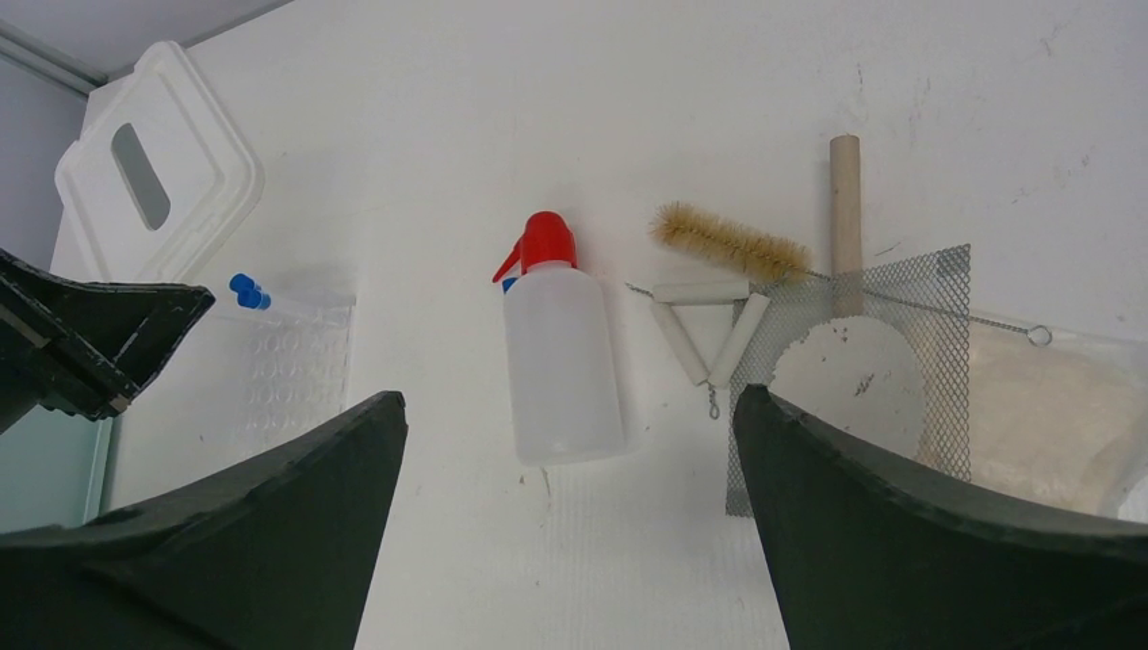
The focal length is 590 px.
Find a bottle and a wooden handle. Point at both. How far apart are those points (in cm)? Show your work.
Bottle: pixel (563, 385), depth ≈ 31.1 cm
Wooden handle: pixel (846, 142), depth ≈ 29.8 cm
Offset across the image ≈ 19.2 cm
Depth offset = 31.1 - 29.8 = 1.3 cm
Straight-line distance = √(offset across the image² + depth offset²) = √(19.2² + 1.3²) = 19.2 cm
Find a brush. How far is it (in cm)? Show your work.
Location: (754, 253)
Edges: (656, 218), (806, 272)
Size in pixels = √((806 - 656)² + (272 - 218)²) = 159 px
Physical size ≈ 9.1 cm
Depth = focal length × physical size / size in pixels = 590 × 9.1 / 159 = 33.8 cm
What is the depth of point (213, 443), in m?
0.476
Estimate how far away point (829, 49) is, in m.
0.346
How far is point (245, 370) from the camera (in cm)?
48.1
